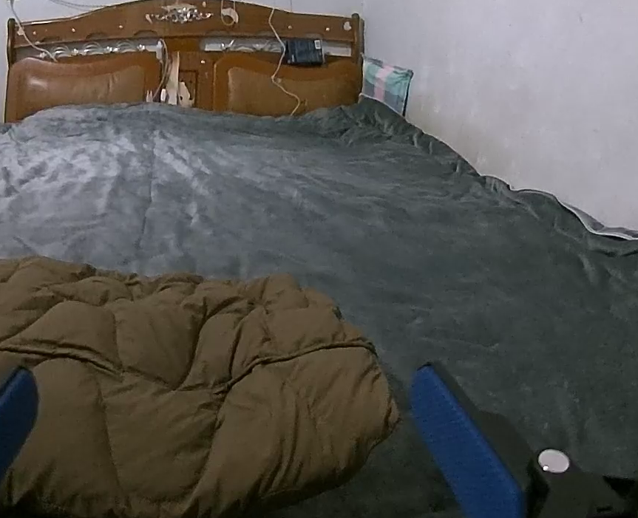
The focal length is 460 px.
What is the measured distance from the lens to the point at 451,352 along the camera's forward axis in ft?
1.696

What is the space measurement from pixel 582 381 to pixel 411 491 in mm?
290

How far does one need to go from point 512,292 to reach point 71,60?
211.2cm

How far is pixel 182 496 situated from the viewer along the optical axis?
0.214 m

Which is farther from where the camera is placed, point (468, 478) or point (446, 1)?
point (446, 1)

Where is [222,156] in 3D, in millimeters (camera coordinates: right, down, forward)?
(-286, -309, 1322)

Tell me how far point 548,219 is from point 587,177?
0.484ft

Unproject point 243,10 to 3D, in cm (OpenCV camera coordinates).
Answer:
(-32.1, -120.4, 195.9)

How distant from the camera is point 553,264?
0.776m

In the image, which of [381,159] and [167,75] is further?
[167,75]

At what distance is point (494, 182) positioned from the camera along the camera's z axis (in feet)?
4.070

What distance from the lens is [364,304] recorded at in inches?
23.87

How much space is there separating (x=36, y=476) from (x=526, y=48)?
1.361 m

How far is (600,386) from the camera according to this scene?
46.1 centimetres

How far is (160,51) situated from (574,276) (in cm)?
195.3

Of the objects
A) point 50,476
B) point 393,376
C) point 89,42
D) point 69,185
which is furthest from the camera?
point 89,42

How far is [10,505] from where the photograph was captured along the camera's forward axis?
185 millimetres

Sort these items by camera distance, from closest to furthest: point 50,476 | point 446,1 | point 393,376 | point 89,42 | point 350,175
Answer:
point 50,476 → point 393,376 → point 350,175 → point 446,1 → point 89,42

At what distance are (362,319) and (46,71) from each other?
6.667ft

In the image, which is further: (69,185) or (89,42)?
(89,42)

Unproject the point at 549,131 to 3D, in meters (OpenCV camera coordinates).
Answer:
(0.625, -0.317, 1.063)

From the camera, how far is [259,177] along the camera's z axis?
3.687ft

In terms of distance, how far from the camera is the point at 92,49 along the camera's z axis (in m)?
1.841
